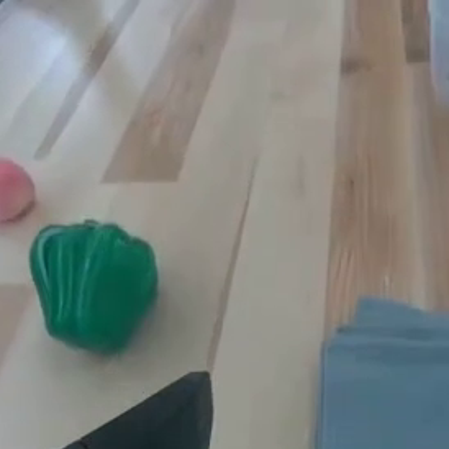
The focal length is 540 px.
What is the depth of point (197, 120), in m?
0.33
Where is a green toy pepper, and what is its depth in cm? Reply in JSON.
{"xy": [92, 263], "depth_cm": 21.0}
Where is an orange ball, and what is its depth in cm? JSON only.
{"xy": [0, 187], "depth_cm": 27.7}
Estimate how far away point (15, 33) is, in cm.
44.3
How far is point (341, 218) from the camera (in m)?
0.27
